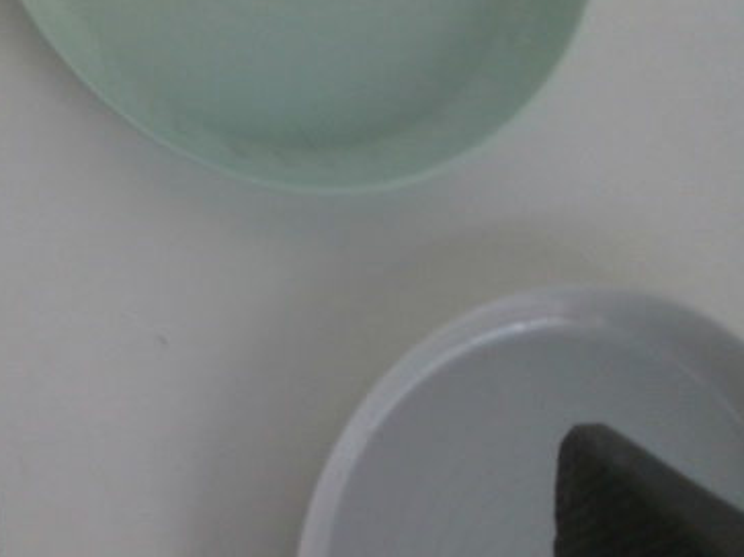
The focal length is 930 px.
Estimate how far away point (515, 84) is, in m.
0.30
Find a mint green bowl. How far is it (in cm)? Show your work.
Position in the image: (318, 37)
Edge pixels: (54, 47), (564, 47)
Span in the image = 564 - 54 = 510 px
Physical span: about 16.0 cm
Distance = focal length * physical span / span in the image = 930 * 16.0 / 510 = 29.2 cm
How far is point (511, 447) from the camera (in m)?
0.29
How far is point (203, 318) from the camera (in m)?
0.28
